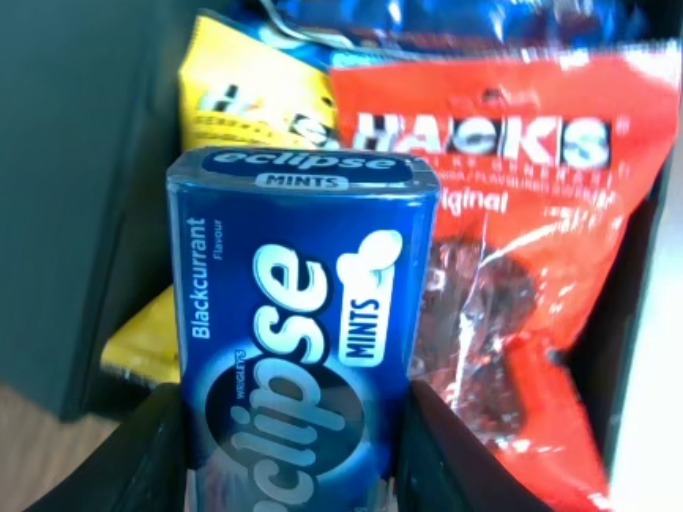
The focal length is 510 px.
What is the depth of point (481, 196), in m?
0.176
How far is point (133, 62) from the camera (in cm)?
20.5
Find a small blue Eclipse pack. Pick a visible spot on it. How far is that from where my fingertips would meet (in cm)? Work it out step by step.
Where the fingertips would meet: at (282, 410), depth ~ 9.5 cm
Small blue Eclipse pack: at (303, 222), depth ~ 6.9 cm
Ahead = object depth - fingertip depth = 6.9 - 9.5 = -2.6 cm
Right of the fingertips ~ 0.3 cm
Down from the fingertips ~ -3.5 cm
Distance = sqrt(ahead**2 + right**2 + down**2) = sqrt((-2.6)**2 + 0.3**2 + (-3.5)**2) = 4.4 cm
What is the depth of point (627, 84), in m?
0.172
